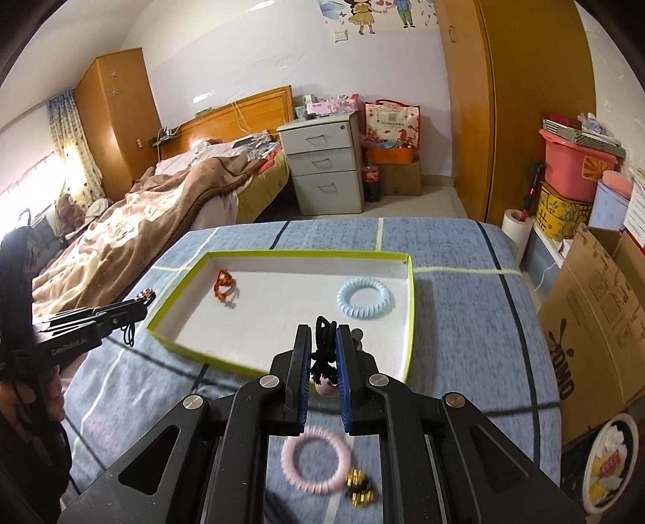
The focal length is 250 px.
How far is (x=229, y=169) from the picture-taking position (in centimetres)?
116.8

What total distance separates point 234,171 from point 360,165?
0.70 meters

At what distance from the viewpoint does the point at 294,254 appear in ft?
0.96

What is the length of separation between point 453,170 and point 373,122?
0.63 m

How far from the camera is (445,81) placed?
1068 mm

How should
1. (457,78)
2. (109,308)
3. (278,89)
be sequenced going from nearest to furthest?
(109,308), (457,78), (278,89)

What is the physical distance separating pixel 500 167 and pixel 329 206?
963 millimetres

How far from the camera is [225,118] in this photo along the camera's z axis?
1.53m

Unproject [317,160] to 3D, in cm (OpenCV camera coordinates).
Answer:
(-1.6, -59.3, 123.8)

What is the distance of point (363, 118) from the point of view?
1309 millimetres

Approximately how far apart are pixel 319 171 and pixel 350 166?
0.18m

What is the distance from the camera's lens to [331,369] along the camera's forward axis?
11.6 cm

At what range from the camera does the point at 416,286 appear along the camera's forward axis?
25.2 centimetres

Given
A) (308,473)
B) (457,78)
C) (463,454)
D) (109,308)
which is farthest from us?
(457,78)

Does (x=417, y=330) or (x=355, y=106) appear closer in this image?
(x=417, y=330)

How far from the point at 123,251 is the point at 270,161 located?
2.927 feet

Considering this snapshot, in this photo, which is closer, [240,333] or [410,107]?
[240,333]

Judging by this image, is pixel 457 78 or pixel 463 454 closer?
pixel 463 454

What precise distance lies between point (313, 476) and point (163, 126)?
107.58 inches

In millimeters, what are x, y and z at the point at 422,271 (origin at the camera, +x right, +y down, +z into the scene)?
(116, 0, 266)

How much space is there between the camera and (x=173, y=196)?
104.1cm

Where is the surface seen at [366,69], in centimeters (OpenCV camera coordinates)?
(29.0, -128.3, 118.0)

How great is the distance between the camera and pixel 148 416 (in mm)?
177
